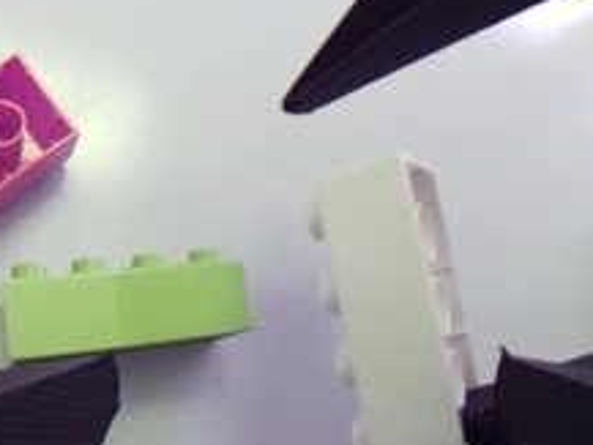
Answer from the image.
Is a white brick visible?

yep

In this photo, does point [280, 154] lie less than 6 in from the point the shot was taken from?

nope

